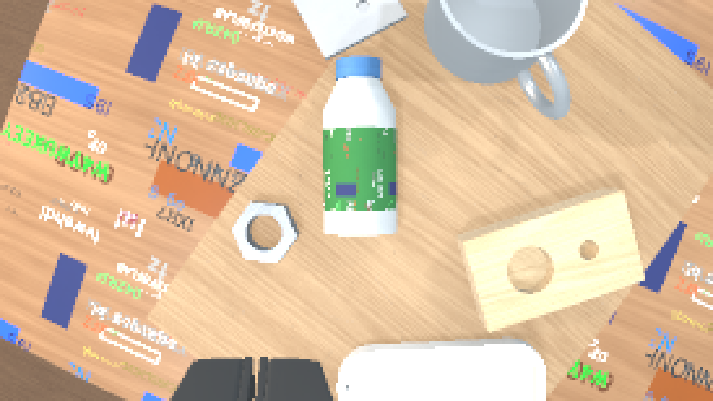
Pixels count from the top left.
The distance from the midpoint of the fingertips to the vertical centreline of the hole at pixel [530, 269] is 12 cm.
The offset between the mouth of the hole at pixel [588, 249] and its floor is 3 cm.
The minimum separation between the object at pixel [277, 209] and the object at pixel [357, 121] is 2 cm.
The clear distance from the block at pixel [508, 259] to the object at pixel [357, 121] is 4 cm.
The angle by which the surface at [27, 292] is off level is 0°.
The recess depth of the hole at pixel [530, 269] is 2 cm.
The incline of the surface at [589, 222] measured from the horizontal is 0°.
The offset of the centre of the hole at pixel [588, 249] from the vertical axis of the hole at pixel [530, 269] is 4 cm.
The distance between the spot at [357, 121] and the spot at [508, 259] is 13 cm.
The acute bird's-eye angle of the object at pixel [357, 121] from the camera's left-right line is 89°.
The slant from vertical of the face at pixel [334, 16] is 90°.
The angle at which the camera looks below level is 87°.
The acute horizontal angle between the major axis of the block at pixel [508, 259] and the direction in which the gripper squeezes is 17°.
